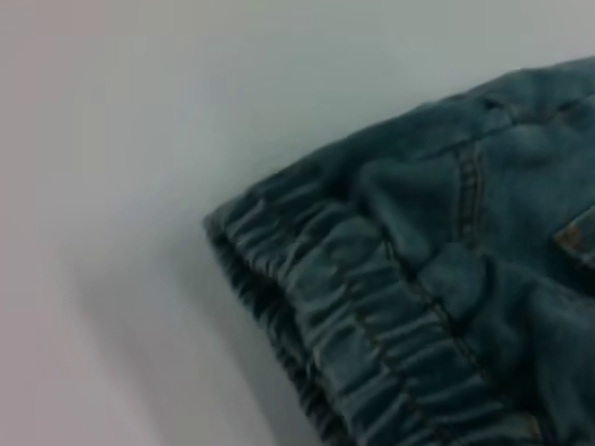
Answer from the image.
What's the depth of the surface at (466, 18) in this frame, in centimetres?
35 cm

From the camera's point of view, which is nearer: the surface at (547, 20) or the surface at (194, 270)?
the surface at (194, 270)

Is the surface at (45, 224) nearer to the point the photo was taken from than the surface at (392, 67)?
yes

